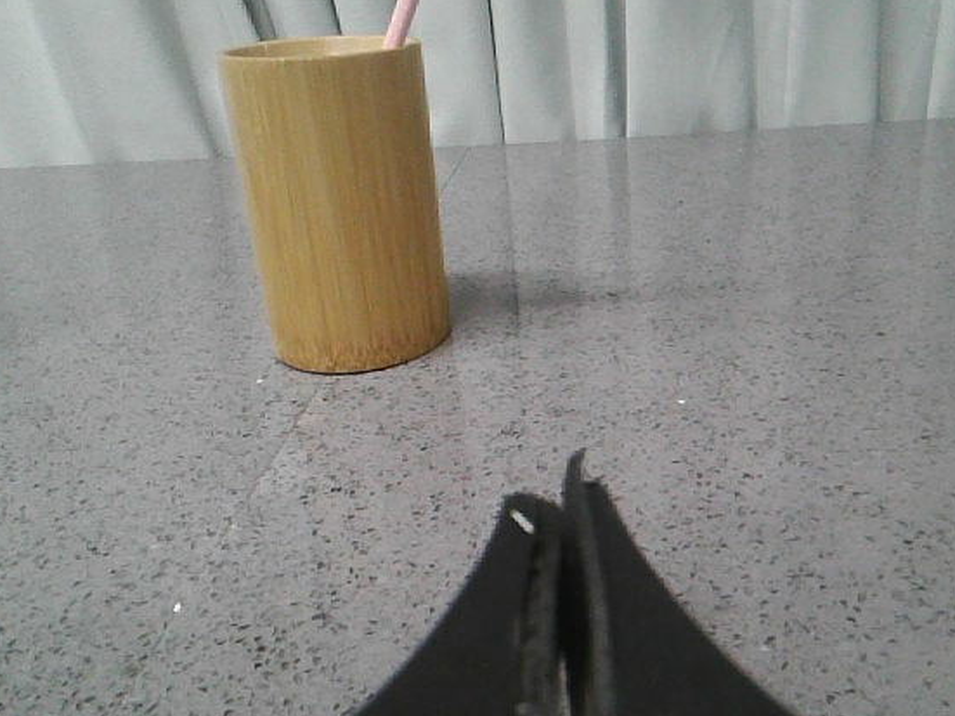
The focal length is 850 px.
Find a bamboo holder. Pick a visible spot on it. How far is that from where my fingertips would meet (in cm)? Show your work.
Where the fingertips would meet: at (564, 555), depth ≈ 11.7 cm
Bamboo holder: at (330, 111), depth ≈ 32.0 cm
Ahead = object depth - fingertip depth = 32.0 - 11.7 = 20.3 cm
Right of the fingertips ≈ -8.2 cm
Down from the fingertips ≈ -11.0 cm
Distance = sqrt(ahead^2 + right^2 + down^2) = sqrt(20.3^2 + (-8.2)^2 + (-11.0)^2) = 24.5 cm
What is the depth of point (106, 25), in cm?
73.1
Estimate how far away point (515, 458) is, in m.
0.30
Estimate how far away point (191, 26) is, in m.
0.73
